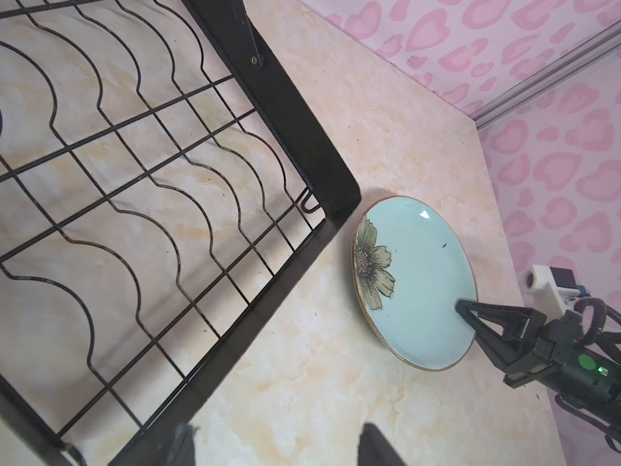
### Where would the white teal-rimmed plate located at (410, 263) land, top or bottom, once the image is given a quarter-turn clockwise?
bottom

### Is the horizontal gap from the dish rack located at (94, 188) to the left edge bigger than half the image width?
no

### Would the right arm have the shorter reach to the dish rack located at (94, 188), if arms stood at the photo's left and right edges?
no

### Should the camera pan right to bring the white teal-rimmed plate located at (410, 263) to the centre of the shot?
yes

